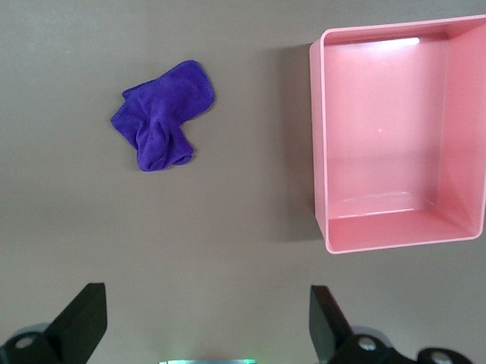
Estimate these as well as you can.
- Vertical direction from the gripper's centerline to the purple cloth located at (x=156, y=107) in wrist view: up
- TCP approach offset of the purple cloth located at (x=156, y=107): 0.371 meters
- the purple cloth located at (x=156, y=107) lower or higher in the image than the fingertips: higher
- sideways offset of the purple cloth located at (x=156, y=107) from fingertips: left: 0.104 meters
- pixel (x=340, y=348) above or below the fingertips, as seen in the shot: below
